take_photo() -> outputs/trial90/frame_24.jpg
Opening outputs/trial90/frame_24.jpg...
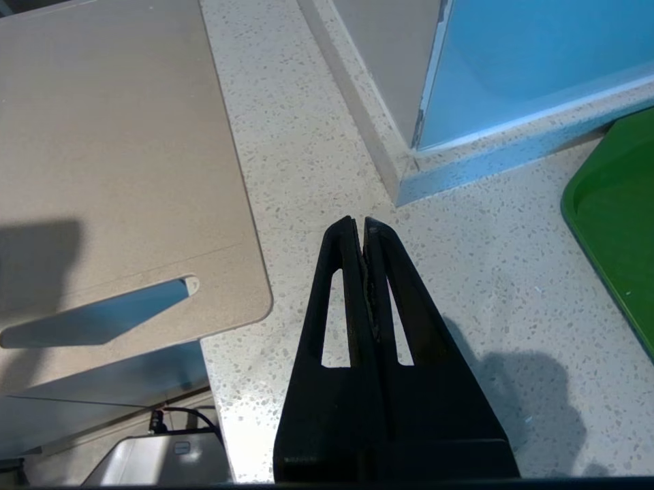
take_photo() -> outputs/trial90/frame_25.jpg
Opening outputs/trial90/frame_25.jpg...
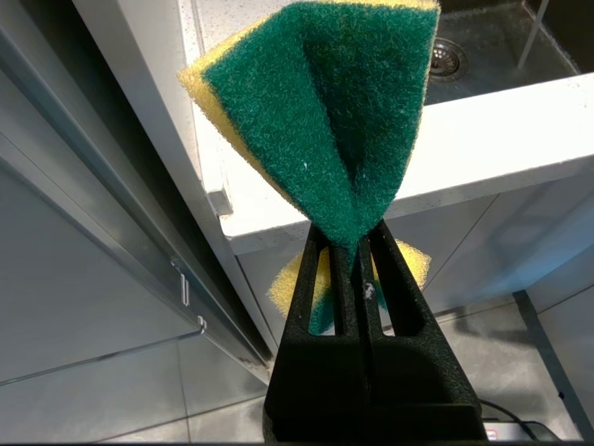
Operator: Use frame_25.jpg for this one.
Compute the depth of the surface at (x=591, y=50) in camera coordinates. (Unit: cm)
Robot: I'd estimate 67.7 cm.
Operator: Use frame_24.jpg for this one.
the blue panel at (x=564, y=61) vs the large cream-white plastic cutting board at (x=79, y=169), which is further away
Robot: I'd go with the large cream-white plastic cutting board.
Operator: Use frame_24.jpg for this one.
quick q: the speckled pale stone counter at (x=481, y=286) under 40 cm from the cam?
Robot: Yep.
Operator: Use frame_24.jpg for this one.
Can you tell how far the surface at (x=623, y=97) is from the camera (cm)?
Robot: It's roughly 31.9 cm from the lens.
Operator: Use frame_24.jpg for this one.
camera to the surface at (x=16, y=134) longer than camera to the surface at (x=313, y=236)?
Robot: Yep.
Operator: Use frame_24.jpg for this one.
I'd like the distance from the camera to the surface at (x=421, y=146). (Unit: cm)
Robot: Depth: 29.7 cm.
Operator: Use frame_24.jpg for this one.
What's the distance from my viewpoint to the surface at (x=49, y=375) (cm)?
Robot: Close to 29.3 cm.
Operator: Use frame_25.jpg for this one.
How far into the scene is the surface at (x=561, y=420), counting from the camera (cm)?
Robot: Depth: 95.5 cm.
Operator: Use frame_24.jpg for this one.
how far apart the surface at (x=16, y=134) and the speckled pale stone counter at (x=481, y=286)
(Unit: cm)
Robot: Close to 42.0 cm.
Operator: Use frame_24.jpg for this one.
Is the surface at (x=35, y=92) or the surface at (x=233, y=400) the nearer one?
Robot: The surface at (x=233, y=400), it seems.
